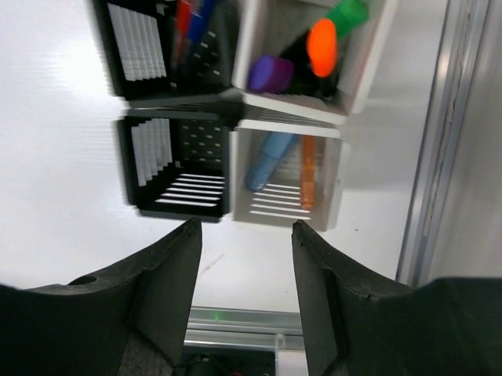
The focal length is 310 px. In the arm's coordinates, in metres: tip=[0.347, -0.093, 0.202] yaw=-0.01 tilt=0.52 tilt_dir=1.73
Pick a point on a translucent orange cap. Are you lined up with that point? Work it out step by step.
Translucent orange cap: at (321, 43)
Going straight down, the gripper lands at: (268, 150)
Offset right in the image ≈ 0.038 m
Offset up in the image ≈ 0.086 m
Image right, in the arm's axes = (cos(yaw), sin(yaw)) = (cos(-0.01), sin(-0.01)) = (1.000, -0.010)
Image up, in the arm's axes = (-sin(yaw), cos(yaw)) = (0.010, 1.000)
Move = offset right × image right + offset up × image up = 0.038 × (1.000, -0.010) + 0.086 × (0.010, 1.000) = (0.039, 0.086) m
New position = tip + move = (0.347, -0.093) + (0.039, 0.086) = (0.386, -0.007) m
Length of the move = √(0.039² + 0.086²) = 0.094 m
Lined up (within 0.02 m)? 0.094 ≥ 0.02, so no
